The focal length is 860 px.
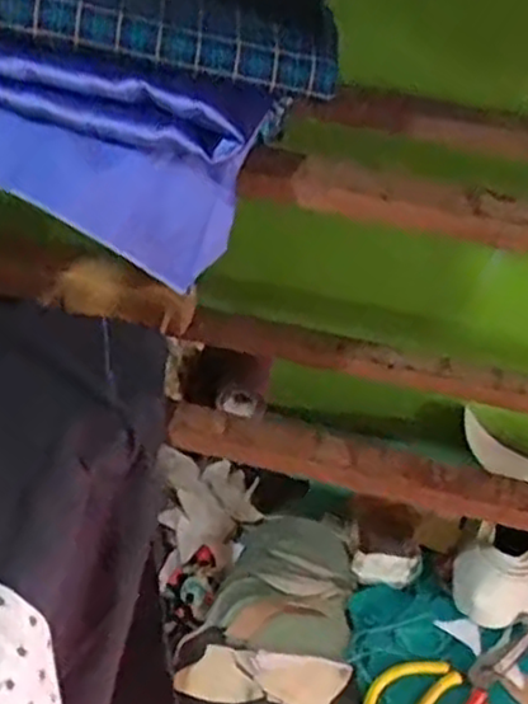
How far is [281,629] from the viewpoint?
0.816 metres

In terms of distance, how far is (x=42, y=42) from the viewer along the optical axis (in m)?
0.498

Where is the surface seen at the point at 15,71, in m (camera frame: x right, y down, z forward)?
(-0.140, -0.157, 0.499)

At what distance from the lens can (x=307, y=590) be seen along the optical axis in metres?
0.817

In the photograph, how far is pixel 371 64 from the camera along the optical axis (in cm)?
116.1

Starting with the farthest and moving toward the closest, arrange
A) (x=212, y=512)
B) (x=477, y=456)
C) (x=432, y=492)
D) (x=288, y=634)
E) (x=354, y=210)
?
1. (x=477, y=456)
2. (x=212, y=512)
3. (x=288, y=634)
4. (x=432, y=492)
5. (x=354, y=210)

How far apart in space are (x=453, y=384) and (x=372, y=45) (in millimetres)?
510

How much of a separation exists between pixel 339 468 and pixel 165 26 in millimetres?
345

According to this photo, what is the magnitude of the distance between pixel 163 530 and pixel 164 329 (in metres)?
0.217

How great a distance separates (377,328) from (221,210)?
0.594m

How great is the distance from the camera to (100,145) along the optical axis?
510mm

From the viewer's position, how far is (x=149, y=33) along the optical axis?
0.502 metres

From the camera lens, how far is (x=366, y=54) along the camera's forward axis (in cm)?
114.4

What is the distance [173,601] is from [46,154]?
0.500 metres

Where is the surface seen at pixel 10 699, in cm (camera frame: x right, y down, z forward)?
(-14.8, 20.3, 48.6)

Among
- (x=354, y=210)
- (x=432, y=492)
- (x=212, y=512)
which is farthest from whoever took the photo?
(x=212, y=512)

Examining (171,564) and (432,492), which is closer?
(432,492)

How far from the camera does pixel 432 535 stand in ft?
3.059

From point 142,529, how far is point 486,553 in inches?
13.43

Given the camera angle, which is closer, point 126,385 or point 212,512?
point 126,385

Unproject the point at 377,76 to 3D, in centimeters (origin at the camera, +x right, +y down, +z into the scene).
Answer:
(15.2, -36.6, 119.4)

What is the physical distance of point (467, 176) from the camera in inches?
28.86

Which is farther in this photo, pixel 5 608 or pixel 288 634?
pixel 288 634
